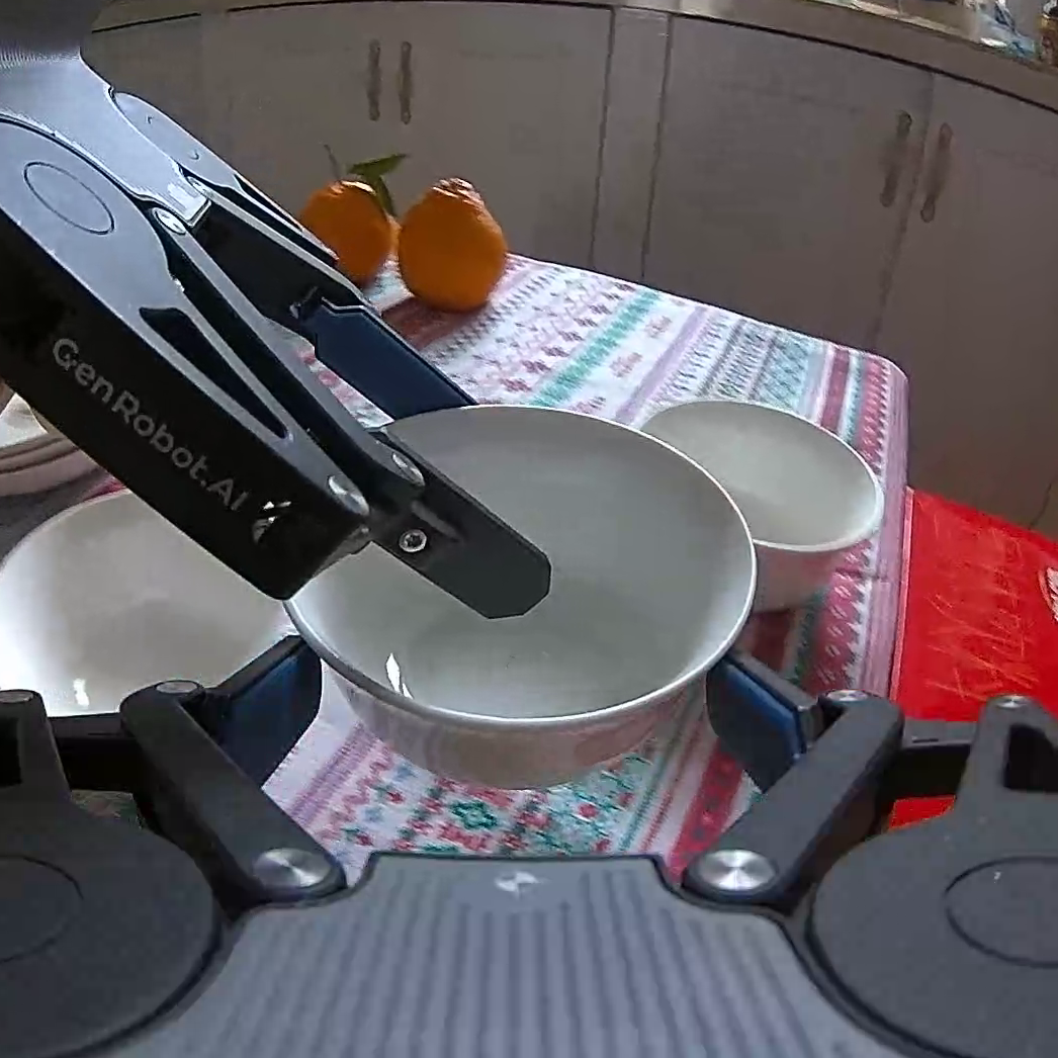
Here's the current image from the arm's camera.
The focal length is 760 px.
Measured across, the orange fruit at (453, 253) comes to 79 mm.
